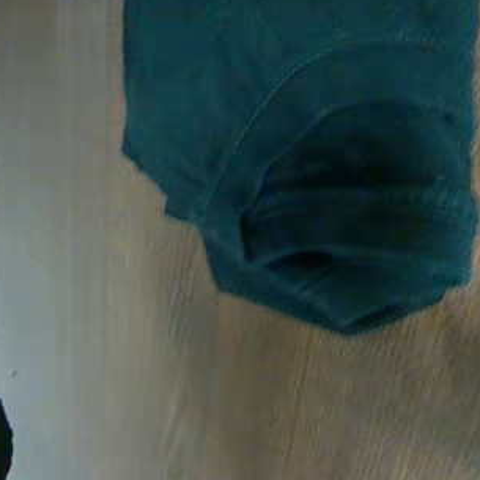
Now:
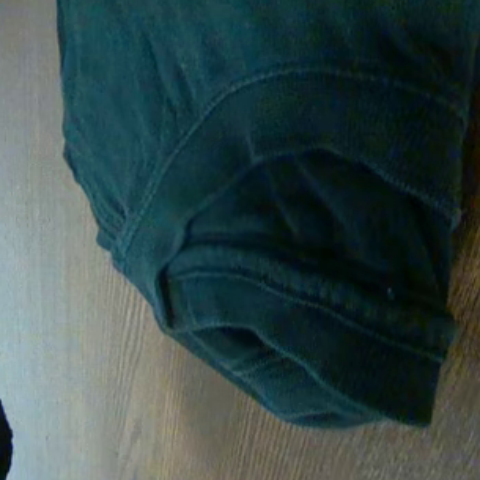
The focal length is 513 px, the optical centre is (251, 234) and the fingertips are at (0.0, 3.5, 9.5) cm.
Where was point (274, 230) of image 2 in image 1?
[334, 167]
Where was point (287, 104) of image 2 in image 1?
[349, 68]
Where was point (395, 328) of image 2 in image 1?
[446, 203]
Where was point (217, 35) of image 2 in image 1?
[287, 28]
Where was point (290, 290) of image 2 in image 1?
[357, 202]
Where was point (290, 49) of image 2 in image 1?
[350, 29]
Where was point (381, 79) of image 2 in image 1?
[424, 41]
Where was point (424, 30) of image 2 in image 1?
[452, 4]
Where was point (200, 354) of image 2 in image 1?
[267, 292]
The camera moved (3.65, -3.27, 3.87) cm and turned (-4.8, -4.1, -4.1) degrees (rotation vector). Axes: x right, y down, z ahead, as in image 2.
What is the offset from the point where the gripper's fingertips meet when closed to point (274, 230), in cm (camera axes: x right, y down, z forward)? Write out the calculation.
Match in image 1: (334, 167)
Lens distortion: small
Corrected for the turn = (334, 167) rotated by (4.8, 4.1, 4.1) degrees = (380, 129)
Disparity in x = 380 - 274 = 106 px
Pixels from centre = 380 - 251 = 129 px
Depth = (focal length * move right - pixels from centre * move ahead) / disparity = (513 * 3.65 - 129 * 3.87) / 106 = (1872.45 - 499.23) / 106 = 1373.22 / 106 = 13.0 cm
Right of the camera = (x - centre x) * depth / focal length = (274 - 251) * 13.0 / 513 = 0.6 cm
Down from the camera = (y - centre y) * depth / focal length = (230 - 234) * 13.0 / 513 = -0.1 cm
From the fingertips = (right, down, depth) - fingertips = (0.6, -0.1, 13.0) - (0.0, 3.5, 9.5) = (0.6, -3.6, 3.5) cm
Between the fingers? no
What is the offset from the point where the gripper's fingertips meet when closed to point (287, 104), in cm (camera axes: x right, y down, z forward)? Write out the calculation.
Match in image 1: (349, 68)
Lens distortion: small
Corrected for the turn = (349, 68) rotated by (4.8, 4.1, 4.1) degrees = (405, 25)
Disparity in x = 405 - 287 = 118 px
Pixels from centre = 405 - 251 = 154 px
Depth = (focal length * move right - pixels from centre * move ahead) / disparity = (513 * 3.65 - 154 * 3.87) / 118 = (1872.45 - 595.98) / 118 = 1276.47 / 118 = 10.8 cm
Right of the camera = (x - centre x) * depth / focal length = (287 - 251) * 10.8 / 513 = 0.8 cm
Down from the camera = (y - centre y) * depth / focal length = (104 - 234) * 10.8 / 513 = -2.7 cm
From the fingertips = (right, down, depth) - fingertips = (0.8, -2.7, 10.8) - (0.0, 3.5, 9.5) = (0.8, -6.2, 1.3) cm
Between the fingers? no
